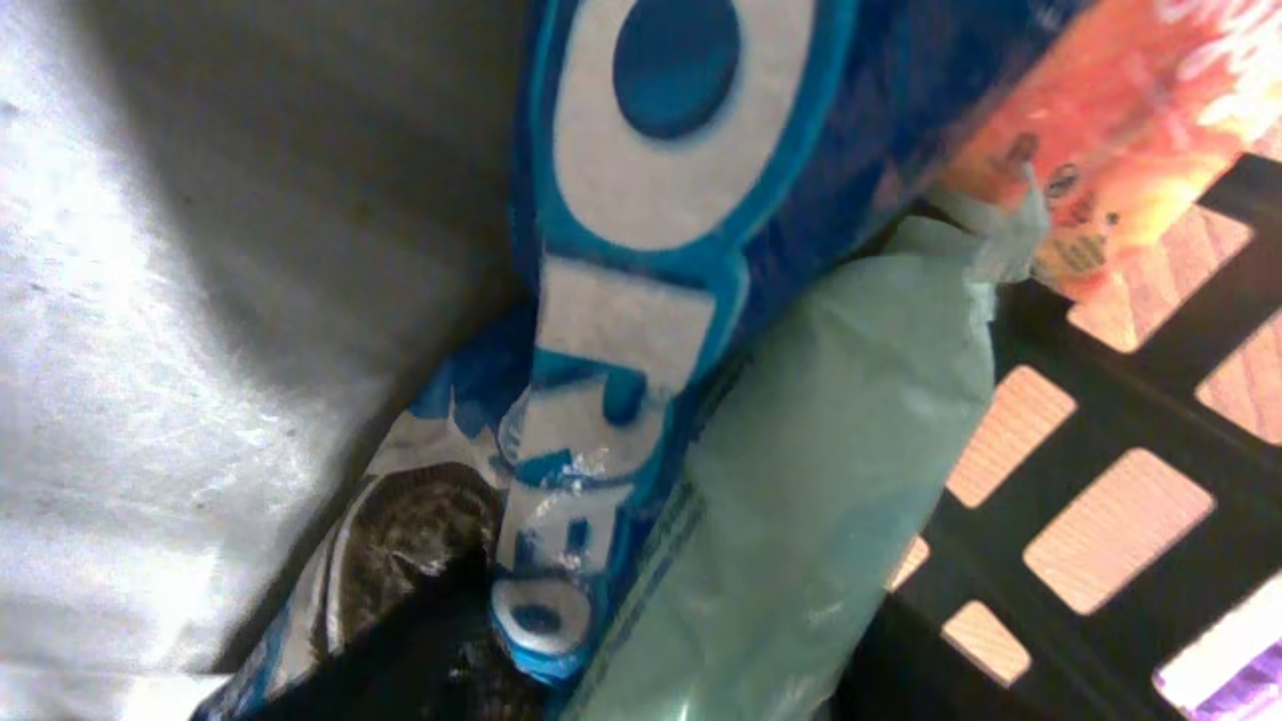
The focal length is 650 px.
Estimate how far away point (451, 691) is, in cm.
8.1
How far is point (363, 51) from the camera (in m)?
0.074
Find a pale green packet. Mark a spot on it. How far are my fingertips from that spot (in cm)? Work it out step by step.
Where the fingertips would meet: pixel (640, 591), depth ≈ 9.5 cm
Pale green packet: pixel (826, 451), depth ≈ 6.5 cm
Ahead = object depth − fingertip depth = 6.5 − 9.5 = -3.0 cm
Right of the fingertips ≈ 1.9 cm
Down from the fingertips ≈ -2.5 cm
Distance = √(ahead² + right² + down²) = √((-3.0)² + 1.9² + (-2.5)²) = 4.3 cm
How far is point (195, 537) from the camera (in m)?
0.101
